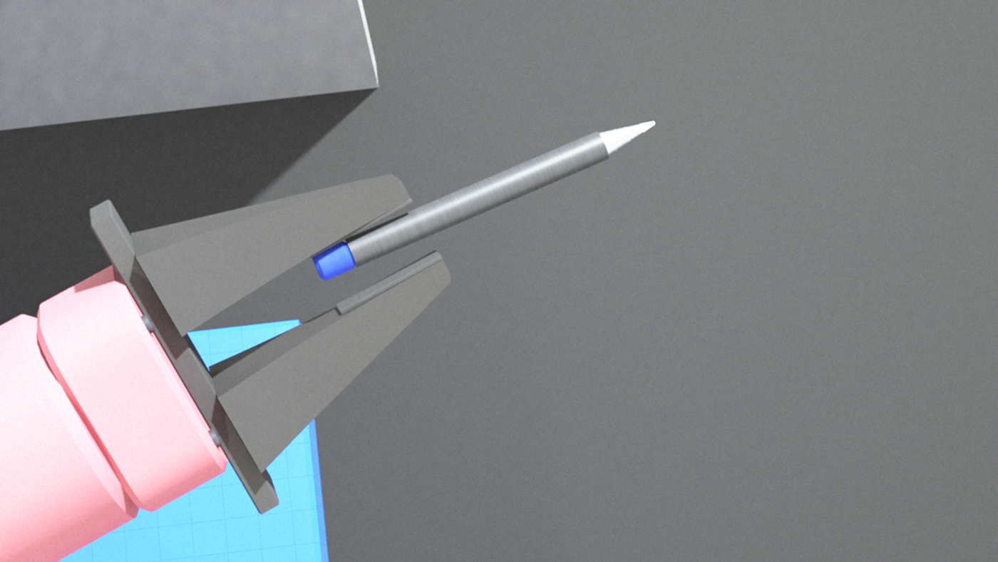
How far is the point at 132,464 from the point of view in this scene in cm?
46.7

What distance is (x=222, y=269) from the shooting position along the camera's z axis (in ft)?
1.56

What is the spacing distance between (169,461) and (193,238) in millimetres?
55

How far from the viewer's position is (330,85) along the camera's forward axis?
144.6 cm

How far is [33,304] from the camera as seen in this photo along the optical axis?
1435 mm

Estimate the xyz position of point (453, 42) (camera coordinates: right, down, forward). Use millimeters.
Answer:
(-35, -184, 1472)

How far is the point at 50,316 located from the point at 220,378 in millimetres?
47

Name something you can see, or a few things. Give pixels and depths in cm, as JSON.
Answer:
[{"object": "pen", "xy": [473, 200], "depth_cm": 49.3}]

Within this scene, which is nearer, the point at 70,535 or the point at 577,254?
the point at 70,535

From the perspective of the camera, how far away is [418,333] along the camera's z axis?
142.9 centimetres

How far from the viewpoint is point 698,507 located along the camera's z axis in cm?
140.4

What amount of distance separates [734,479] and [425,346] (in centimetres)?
24.9

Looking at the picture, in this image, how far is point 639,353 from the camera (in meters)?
1.43

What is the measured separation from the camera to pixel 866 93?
146.2 cm

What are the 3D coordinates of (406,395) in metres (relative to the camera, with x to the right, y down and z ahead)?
(-0.069, 0.085, 1.421)

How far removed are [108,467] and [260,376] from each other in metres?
0.04

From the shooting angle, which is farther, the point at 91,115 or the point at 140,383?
the point at 91,115
